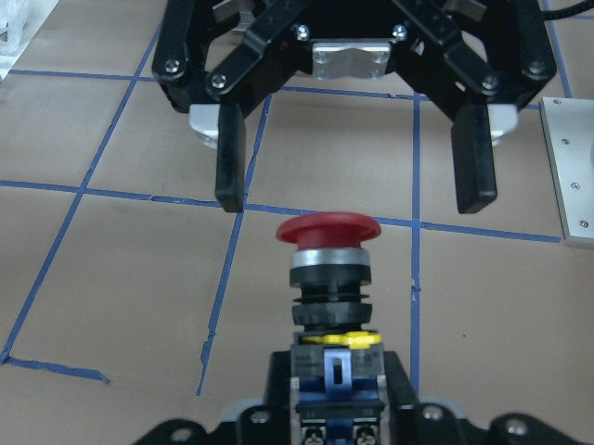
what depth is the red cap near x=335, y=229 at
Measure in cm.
Roughly 14.6 centimeters
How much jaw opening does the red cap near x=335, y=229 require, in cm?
Roughly 1.2 centimeters
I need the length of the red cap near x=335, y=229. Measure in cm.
Roughly 3.6 centimeters
